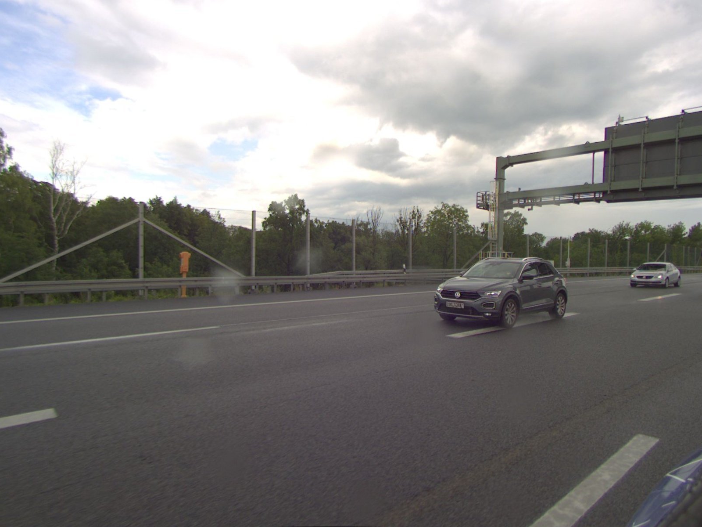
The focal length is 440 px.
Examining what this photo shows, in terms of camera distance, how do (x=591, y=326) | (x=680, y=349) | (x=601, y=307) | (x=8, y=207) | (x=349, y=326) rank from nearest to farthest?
(x=680, y=349), (x=349, y=326), (x=591, y=326), (x=601, y=307), (x=8, y=207)

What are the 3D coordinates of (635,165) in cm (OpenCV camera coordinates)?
(2043, -678, 3238)

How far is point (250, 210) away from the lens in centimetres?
2400

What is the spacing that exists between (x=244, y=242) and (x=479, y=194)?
96.7ft

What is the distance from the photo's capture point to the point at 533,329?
937 cm

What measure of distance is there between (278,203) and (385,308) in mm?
52296

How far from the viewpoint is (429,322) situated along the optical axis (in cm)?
1015

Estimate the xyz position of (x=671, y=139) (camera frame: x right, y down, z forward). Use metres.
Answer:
(21.89, -8.15, 30.86)

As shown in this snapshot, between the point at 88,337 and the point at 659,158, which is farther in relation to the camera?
the point at 659,158

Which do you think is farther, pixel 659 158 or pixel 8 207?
pixel 8 207

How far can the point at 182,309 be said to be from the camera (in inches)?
476

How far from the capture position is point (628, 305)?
14.4 m

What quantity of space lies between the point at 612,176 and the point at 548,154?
16.8 ft

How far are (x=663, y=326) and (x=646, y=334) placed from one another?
1.51 metres

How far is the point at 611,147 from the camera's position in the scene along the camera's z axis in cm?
3353

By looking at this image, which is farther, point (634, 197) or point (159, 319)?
point (634, 197)

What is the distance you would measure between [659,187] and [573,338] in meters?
29.5

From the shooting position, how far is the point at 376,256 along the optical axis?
61.0 metres

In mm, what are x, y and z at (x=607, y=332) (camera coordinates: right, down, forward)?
(5114, 1328, 8967)

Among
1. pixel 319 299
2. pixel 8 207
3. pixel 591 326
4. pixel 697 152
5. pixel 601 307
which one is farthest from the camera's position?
pixel 8 207

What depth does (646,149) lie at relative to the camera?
3130cm

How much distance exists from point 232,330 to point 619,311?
1085cm

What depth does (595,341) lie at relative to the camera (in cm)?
823
